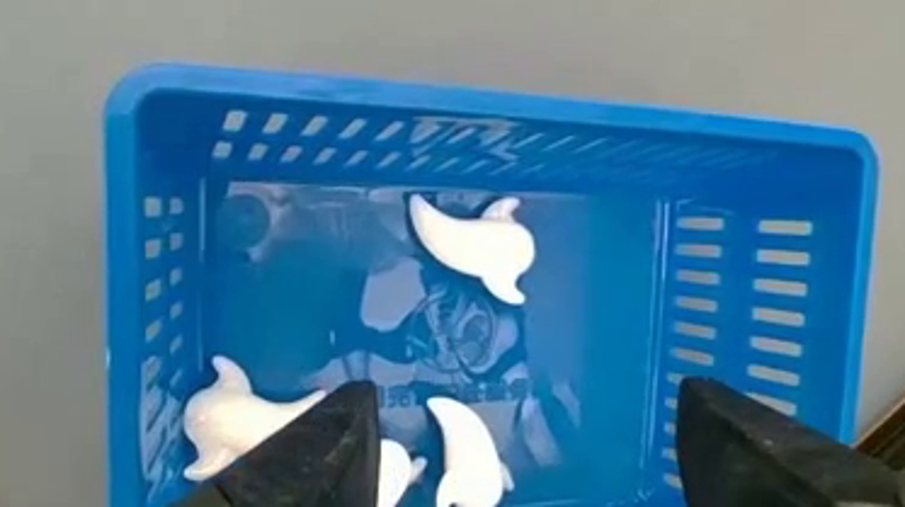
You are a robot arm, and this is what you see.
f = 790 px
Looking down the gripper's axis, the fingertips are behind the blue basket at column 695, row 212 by 11cm.
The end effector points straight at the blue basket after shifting 5cm to the right and 0cm up.
